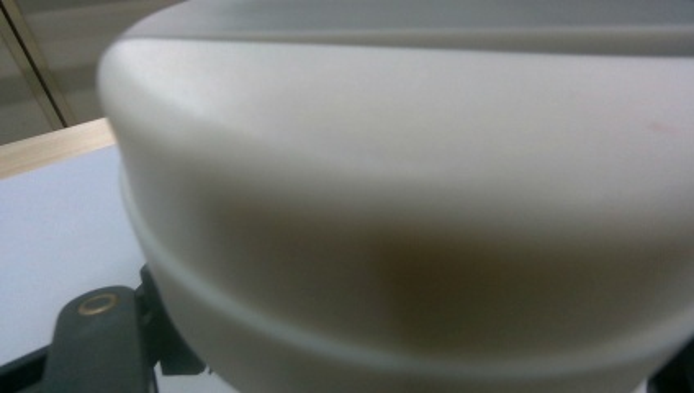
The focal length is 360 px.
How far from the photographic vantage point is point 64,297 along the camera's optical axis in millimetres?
146

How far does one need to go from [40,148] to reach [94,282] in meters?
0.20

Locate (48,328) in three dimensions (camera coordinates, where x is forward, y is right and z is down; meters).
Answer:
(0.135, -0.115, 0.050)

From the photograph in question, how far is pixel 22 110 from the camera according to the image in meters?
1.05

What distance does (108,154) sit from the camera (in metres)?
0.23

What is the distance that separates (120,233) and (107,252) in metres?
0.01

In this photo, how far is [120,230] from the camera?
0.18 meters

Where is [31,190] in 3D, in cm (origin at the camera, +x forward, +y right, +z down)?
(20.0, -17.9, -0.3)

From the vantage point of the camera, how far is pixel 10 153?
0.889 feet

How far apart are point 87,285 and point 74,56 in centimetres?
127.9

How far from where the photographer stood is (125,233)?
6.94 inches

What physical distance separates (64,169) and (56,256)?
0.08 metres

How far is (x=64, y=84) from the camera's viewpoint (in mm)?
1100

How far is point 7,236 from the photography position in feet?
0.56
